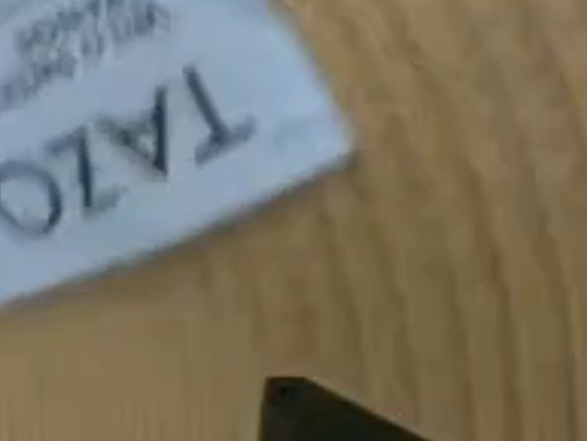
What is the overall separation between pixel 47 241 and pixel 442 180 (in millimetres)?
47

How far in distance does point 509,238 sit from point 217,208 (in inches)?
1.20

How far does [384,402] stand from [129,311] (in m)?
0.032

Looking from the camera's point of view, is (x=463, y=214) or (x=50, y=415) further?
(x=50, y=415)

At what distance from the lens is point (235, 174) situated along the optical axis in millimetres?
114

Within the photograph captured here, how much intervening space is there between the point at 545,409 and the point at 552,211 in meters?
0.021

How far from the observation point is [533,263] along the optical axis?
110mm

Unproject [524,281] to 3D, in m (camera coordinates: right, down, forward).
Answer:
(0.022, 0.006, 0.110)

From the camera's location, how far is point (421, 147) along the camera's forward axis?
110mm

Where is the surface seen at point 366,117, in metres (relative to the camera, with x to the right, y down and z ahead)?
(0.007, -0.011, 0.111)

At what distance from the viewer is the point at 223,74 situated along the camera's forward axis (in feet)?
0.365

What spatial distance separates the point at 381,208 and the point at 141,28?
0.106 feet

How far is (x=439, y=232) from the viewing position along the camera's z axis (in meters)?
0.112

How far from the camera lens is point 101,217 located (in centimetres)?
11.8

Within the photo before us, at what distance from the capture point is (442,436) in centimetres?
11.6

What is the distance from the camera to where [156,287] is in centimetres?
12.3

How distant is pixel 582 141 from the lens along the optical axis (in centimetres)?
10.6

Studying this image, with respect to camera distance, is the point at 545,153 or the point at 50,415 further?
the point at 50,415

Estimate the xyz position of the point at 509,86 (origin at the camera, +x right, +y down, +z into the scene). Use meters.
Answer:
(0.020, -0.013, 0.107)
